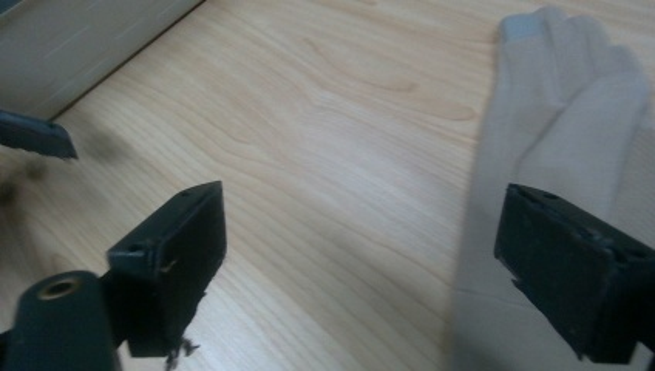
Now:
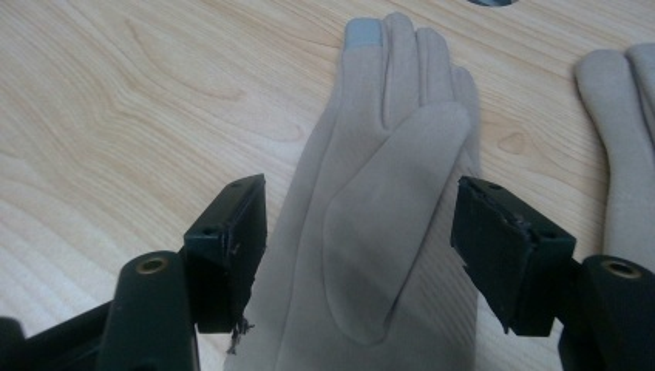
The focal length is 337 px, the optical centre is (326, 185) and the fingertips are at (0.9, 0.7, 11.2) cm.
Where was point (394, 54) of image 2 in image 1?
[554, 40]
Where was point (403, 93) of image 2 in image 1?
[572, 70]
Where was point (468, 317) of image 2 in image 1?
out of view
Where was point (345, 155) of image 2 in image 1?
[524, 125]
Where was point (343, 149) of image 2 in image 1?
[522, 121]
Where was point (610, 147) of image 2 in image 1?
out of view
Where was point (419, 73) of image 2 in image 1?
[583, 52]
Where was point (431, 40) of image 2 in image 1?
[588, 25]
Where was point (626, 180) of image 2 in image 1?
out of view
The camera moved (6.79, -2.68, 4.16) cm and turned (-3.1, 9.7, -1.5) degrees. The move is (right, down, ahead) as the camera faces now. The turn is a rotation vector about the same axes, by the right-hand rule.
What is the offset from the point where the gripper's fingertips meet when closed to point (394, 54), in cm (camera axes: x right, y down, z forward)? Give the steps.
In image 1: (554, 40)
Lens distortion: small
Corrected for the turn = (554, 40) rotated by (3.1, -9.7, 1.5) degrees = (486, 38)
Disparity in x = 486 - 394 = 92 px
Pixels from centre = 486 - 326 = 160 px
Depth = (focal length * move right - pixels from centre * move ahead) / disparity = (337 * 6.79 - 160 * 4.16) / 92 = (2288.23 - 665.6) / 92 = 1622.63 / 92 = 17.6 cm
Right of the camera = (x - centre x) * depth / focal length = (394 - 326) * 17.6 / 337 = 3.6 cm
Down from the camera = (y - centre y) * depth / focal length = (54 - 185) * 17.6 / 337 = -6.8 cm
From the fingertips = (right, down, depth) - fingertips = (3.6, -6.8, 17.6) - (0.9, 0.7, 11.2) = (2.7, -7.5, 6.4) cm
Between the fingers? no
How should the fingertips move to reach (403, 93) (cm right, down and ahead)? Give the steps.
In image 1: (572, 70)
Lens distortion: small
Corrected for the turn = (572, 70) rotated by (3.1, -9.7, 1.5) degrees = (500, 67)
Disparity in x = 500 - 403 = 97 px
Pixels from centre = 500 - 326 = 174 px
Depth = (focal length * move right - pixels from centre * move ahead) / disparity = (337 * 6.79 - 174 * 4.16) / 97 = (2288.23 - 723.84) / 97 = 1564.39 / 97 = 16.1 cm
Right of the camera = (x - centre x) * depth / focal length = (403 - 326) * 16.1 / 337 = 3.7 cm
Down from the camera = (y - centre y) * depth / focal length = (93 - 185) * 16.1 / 337 = -4.4 cm
From the fingertips = (right, down, depth) - fingertips = (3.7, -4.4, 16.1) - (0.9, 0.7, 11.2) = (2.8, -5.1, 4.9) cm
Between the fingers? no
